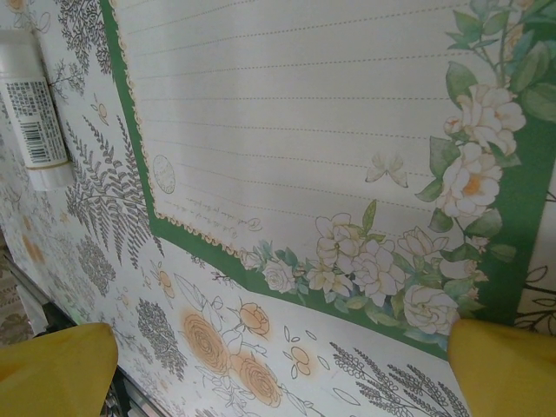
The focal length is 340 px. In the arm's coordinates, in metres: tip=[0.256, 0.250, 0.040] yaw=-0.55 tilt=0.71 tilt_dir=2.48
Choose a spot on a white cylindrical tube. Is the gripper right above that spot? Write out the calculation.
White cylindrical tube: at (23, 87)
Going straight down, the gripper lands at: (340, 290)
Gap right in the image ≈ -0.210 m
Gap up in the image ≈ 0.065 m
Image right, in the arm's axes = (cos(yaw), sin(yaw)) = (cos(-0.55), sin(-0.55)) = (0.853, -0.523)
Image up, in the arm's axes = (-sin(yaw), cos(yaw)) = (0.523, 0.853)
Move = gap right × image right + gap up × image up = -0.210 × (0.853, -0.523) + 0.065 × (0.523, 0.853) = (-0.145, 0.165) m
Target = tip + move = (0.256, 0.250) + (-0.145, 0.165) = (0.111, 0.415) m
Length of the move = √((-0.145)² + 0.165²) = 0.220 m
Lined up (within 0.02 m)? 0.220 ≥ 0.02, so no
